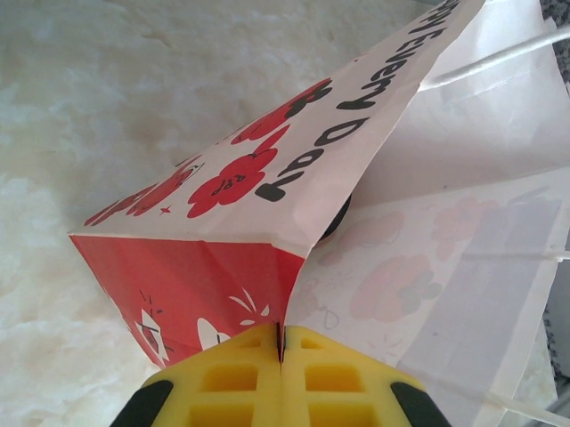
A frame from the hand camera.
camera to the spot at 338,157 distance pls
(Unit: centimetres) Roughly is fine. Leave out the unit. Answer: 9
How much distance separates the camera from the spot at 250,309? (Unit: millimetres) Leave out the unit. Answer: 95
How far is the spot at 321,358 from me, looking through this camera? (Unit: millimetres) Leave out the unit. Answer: 73
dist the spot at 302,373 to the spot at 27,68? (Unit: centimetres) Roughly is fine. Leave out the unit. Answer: 35
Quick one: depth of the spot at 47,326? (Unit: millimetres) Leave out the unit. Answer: 279
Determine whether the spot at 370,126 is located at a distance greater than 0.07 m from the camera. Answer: Yes.
